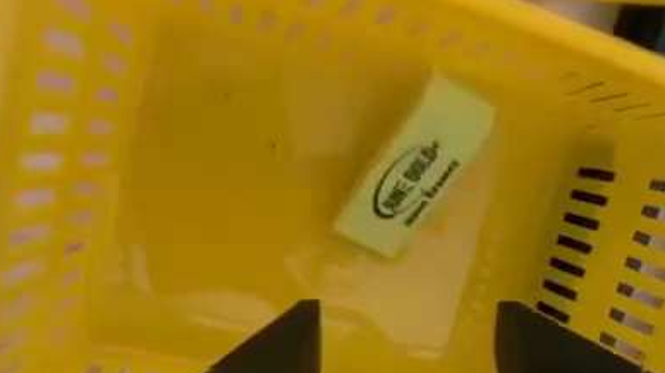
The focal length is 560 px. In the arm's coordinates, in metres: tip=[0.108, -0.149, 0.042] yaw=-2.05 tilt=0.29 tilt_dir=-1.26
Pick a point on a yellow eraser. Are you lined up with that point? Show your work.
Yellow eraser: at (414, 167)
Spot straight below the gripper: (362, 265)
Error right in the image ~ 0.011 m
Error up in the image ~ 0.027 m
Image right, in the arm's axes = (cos(yaw), sin(yaw)) = (cos(-2.05), sin(-2.05)) = (-0.461, -0.887)
Image up, in the arm's axes = (-sin(yaw), cos(yaw)) = (0.887, -0.461)
Move = error right * image right + error up * image up = 0.011 * (-0.461, -0.887) + 0.027 * (0.887, -0.461) = (0.019, -0.022) m
New position = tip + move = (0.108, -0.149) + (0.019, -0.022) = (0.127, -0.171) m
Length of the move = sqrt(0.019**2 + (-0.022)**2) = 0.029 m
Lined up (within 0.02 m)? 0.029 >= 0.02, so no
